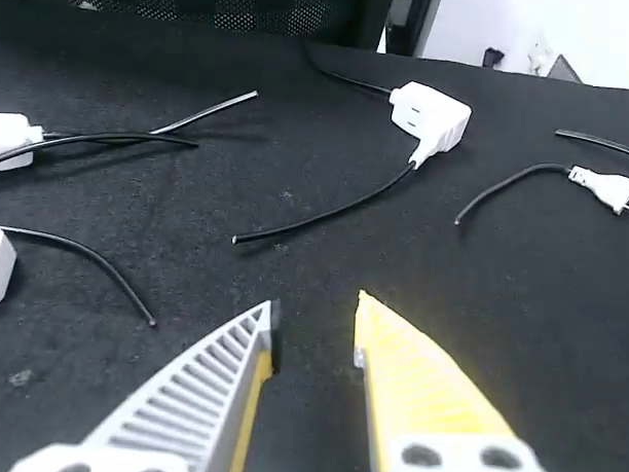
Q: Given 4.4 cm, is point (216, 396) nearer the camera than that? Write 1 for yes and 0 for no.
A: 0
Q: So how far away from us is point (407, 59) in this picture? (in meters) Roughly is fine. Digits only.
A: 0.40
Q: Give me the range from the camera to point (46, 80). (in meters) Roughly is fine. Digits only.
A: 0.31
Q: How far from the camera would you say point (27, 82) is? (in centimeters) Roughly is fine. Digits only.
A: 30
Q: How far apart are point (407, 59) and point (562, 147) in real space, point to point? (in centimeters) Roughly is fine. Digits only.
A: 14
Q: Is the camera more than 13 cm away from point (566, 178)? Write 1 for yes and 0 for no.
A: 1
